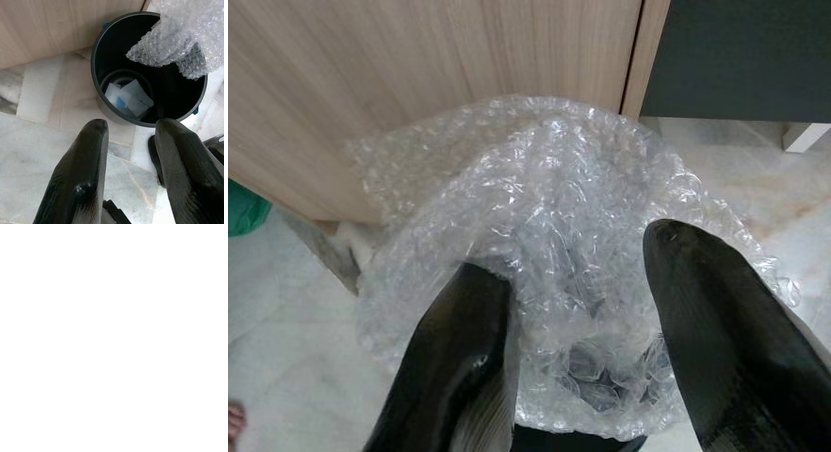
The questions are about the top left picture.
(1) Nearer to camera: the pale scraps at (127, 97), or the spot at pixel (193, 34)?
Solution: spot at pixel (193, 34)
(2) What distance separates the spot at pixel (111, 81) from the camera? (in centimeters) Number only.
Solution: 70.9
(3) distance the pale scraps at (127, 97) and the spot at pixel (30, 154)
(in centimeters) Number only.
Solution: 39.0
